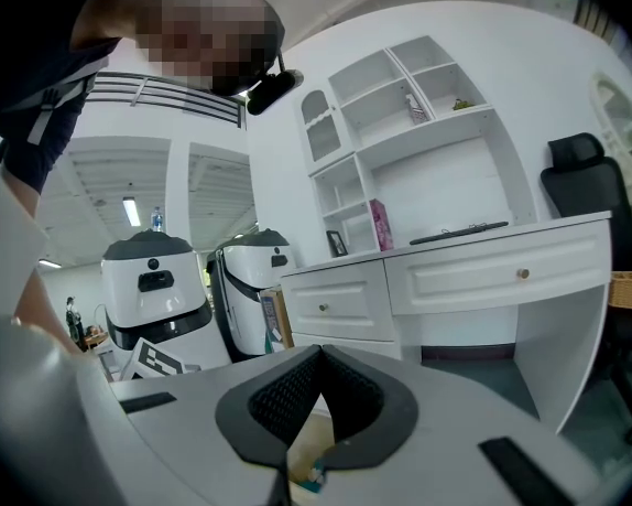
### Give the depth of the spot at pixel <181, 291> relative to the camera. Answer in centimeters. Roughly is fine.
Approx. 65 centimeters

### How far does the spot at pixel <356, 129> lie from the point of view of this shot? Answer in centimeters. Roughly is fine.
Approx. 87 centimeters

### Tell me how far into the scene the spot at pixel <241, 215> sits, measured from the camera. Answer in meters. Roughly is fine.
Approx. 4.09 meters

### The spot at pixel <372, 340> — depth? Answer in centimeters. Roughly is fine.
Approx. 40 centimeters

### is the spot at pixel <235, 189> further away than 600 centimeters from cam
Nope

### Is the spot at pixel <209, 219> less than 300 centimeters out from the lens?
Nope

